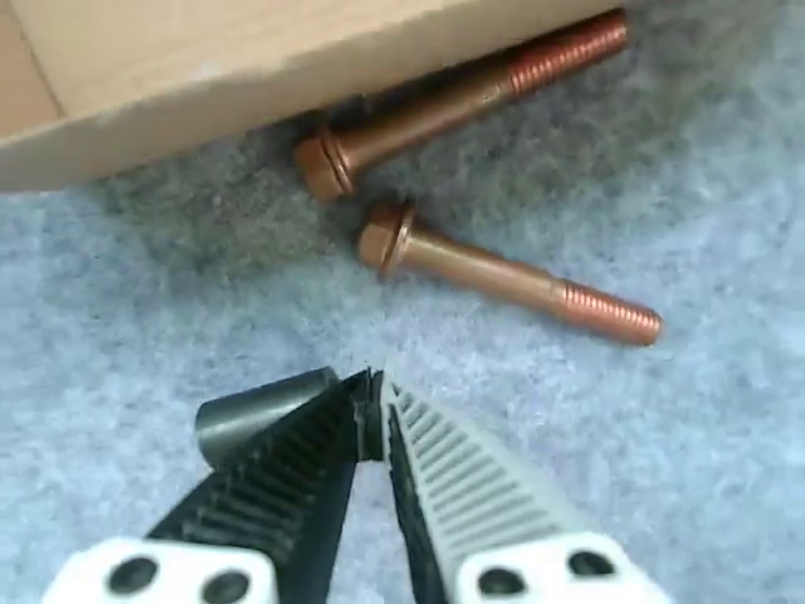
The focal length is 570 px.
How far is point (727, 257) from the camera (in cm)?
13.4
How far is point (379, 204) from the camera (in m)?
0.133
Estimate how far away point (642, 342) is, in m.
0.137
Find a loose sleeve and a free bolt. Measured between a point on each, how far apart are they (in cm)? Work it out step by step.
Loose sleeve: pixel (259, 414), depth ≈ 13.4 cm
Free bolt: pixel (507, 279), depth ≈ 13.1 cm
Gap in the image plane ≈ 6.6 cm
Depth gap = 13.4 - 13.1 = 0.3 cm
Straight-line distance = √(gap in the image plane² + depth gap²) = √(6.6² + 0.3²) = 6.6 cm
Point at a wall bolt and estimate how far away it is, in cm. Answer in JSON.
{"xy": [466, 98], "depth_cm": 11.9}
